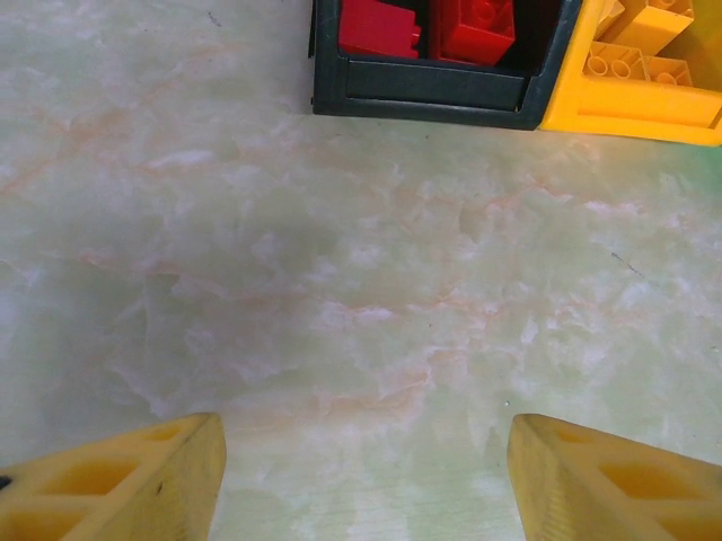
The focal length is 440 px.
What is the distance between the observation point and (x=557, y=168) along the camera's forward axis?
265 mm

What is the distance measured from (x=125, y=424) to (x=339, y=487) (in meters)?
0.096

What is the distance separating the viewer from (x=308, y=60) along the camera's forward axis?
252 millimetres

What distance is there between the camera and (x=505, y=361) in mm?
226

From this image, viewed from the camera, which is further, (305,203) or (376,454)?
(305,203)

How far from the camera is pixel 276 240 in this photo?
0.220 meters

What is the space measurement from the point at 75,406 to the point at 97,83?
0.521ft

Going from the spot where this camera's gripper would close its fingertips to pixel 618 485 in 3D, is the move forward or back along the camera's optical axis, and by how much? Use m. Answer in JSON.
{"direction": "back", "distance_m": 0.025}

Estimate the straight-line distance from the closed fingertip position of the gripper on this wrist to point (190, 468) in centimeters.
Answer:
3.6

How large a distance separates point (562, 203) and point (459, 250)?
0.244 ft

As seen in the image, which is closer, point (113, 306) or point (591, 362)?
point (113, 306)

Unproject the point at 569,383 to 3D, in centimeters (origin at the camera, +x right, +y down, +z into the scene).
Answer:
(10.8, 5.9, 22.9)

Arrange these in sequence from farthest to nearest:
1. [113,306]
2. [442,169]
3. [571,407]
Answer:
[442,169] > [571,407] > [113,306]

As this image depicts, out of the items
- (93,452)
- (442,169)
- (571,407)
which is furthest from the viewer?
(442,169)

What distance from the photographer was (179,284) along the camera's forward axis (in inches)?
8.10

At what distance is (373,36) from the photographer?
223mm

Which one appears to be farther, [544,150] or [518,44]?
[544,150]

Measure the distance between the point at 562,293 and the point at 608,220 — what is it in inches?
2.34

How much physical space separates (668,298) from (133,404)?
11.29 inches

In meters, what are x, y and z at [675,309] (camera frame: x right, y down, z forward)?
(0.181, 0.023, 0.253)

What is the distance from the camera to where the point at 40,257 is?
0.648ft

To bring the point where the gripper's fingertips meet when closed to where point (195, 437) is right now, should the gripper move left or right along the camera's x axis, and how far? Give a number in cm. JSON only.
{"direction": "left", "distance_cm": 3.1}

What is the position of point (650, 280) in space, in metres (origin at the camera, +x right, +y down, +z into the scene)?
(0.168, 0.006, 0.256)

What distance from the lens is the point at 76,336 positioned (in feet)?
0.629

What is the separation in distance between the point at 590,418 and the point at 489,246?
103 millimetres

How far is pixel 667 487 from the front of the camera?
6.7 centimetres

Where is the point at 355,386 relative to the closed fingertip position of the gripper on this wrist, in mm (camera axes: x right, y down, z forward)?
(-4, 25, 113)
